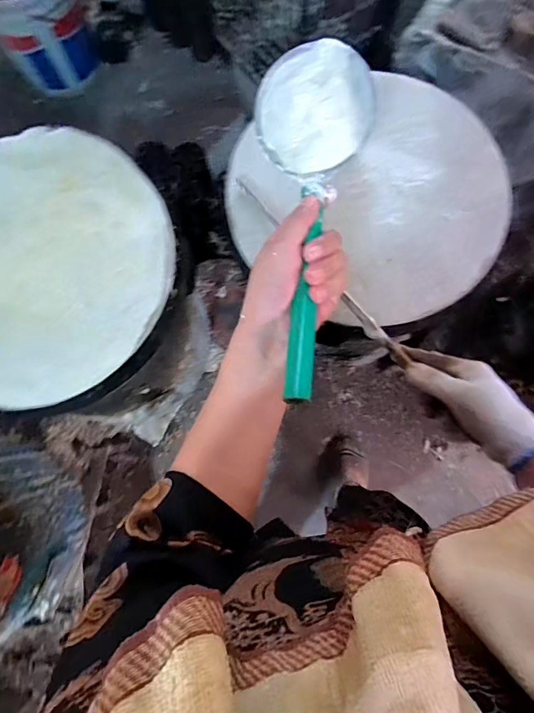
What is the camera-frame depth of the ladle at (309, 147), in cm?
35.2
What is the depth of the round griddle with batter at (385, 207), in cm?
59.2
